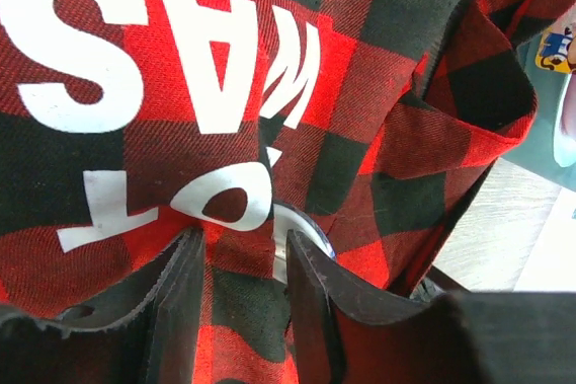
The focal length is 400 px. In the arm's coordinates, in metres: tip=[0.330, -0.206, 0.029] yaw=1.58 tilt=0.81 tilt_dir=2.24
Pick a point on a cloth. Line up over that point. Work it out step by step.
Cloth: at (129, 93)
Going straight down, the gripper lands at: (242, 237)
Gap right in the picture: about -0.043 m
Gap up in the picture: about 0.060 m
Picture right, in the arm's axes = (cos(yaw), sin(yaw)) = (cos(1.58), sin(1.58)) = (-0.009, 1.000)
Picture up, in the arm's axes = (-sin(yaw), cos(yaw)) = (-1.000, -0.009)
Move = gap right * picture right + gap up * picture up = -0.043 * (-0.009, 1.000) + 0.060 * (-1.000, -0.009) = (-0.060, -0.044) m
Target = tip + move = (0.330, -0.206) + (-0.060, -0.044) = (0.270, -0.250) m
Length of the move = sqrt((-0.060)^2 + (-0.044)^2) = 0.074 m
Lined up already (within 0.02 m)? 0.074 >= 0.02, so no
